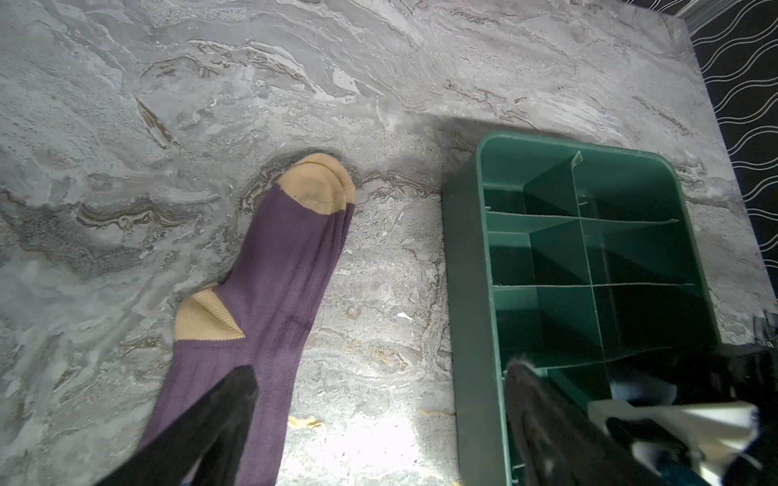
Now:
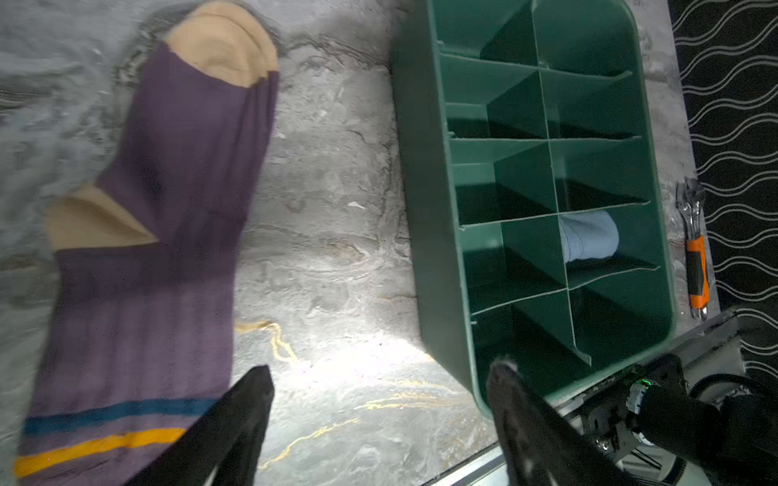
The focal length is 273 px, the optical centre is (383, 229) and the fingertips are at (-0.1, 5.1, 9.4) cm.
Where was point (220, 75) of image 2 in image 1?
[311, 206]
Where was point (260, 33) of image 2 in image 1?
[344, 175]
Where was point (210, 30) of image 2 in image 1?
[309, 173]
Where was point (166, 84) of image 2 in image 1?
[273, 213]
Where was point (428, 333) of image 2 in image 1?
[464, 457]
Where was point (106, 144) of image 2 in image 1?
[223, 254]
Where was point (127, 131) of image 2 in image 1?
[240, 247]
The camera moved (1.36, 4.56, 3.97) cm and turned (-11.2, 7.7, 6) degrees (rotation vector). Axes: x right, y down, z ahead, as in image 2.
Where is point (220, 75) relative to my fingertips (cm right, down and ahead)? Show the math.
In image 1: (311, 206)
Lens distortion: small, but non-square pixels can throw off triangulation
Depth by eye ~ 20.4 cm
Right of the camera ~ -12.2 cm
Down from the camera ~ -10.7 cm
From the fingertips = (right, down, depth) - fingertips = (-12.2, -10.7, 20.4) - (-0.1, 5.1, 9.4) = (-12.1, -15.8, 11.0) cm
Between the fingers? no
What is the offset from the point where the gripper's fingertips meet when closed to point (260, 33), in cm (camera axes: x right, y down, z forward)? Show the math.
In image 1: (344, 175)
Lens distortion: small, but non-square pixels can throw off triangulation
Depth by eye ~ 20.7 cm
Right of the camera ~ -9.3 cm
Down from the camera ~ -13.9 cm
From the fingertips = (right, down, depth) - fingertips = (-9.3, -13.9, 20.7) - (-0.1, 5.1, 9.4) = (-9.2, -19.0, 11.3) cm
Between the fingers? no
